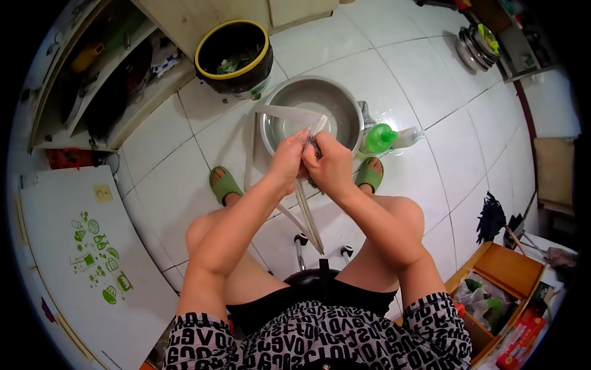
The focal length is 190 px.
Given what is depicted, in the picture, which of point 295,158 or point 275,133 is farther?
point 275,133

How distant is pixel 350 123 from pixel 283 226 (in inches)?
20.04

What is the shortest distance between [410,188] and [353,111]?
0.473 meters

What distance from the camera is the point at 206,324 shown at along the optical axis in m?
0.173

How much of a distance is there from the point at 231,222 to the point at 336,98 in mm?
624

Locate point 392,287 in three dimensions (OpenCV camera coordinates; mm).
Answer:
(231, 253, 364)

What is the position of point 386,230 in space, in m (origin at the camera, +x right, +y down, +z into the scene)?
(0.157, 0.082, 0.297)

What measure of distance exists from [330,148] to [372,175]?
519 mm

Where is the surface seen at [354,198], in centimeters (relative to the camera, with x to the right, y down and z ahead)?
(9.9, 2.7, 31.7)

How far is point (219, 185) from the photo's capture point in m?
0.756

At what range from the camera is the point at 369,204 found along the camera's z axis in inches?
12.41

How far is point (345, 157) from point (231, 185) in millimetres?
579

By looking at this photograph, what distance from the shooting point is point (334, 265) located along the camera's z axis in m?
0.811

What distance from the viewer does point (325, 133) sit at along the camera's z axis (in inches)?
11.92

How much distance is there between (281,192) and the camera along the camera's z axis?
31.9 centimetres

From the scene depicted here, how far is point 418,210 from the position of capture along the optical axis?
356 millimetres

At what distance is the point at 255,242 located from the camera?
31.58 inches

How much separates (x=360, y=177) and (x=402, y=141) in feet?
0.783

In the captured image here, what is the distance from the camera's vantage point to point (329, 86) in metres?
0.647
